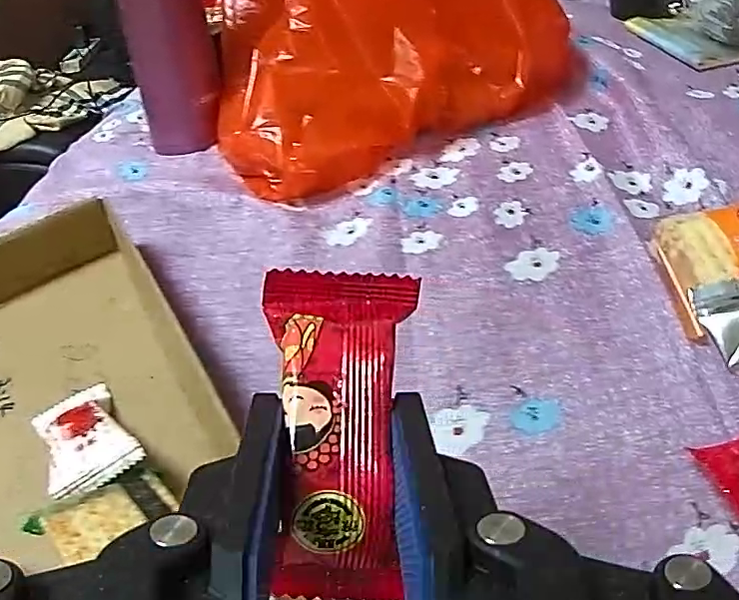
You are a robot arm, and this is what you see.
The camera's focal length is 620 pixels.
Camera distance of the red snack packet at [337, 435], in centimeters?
11.3 cm
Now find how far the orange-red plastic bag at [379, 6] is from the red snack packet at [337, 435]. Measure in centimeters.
29.1 cm
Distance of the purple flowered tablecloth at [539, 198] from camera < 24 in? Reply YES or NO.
YES
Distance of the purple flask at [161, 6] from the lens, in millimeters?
378 mm
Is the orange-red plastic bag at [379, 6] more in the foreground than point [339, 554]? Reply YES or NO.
NO
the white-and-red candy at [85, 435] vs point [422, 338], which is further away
Point [422, 338]
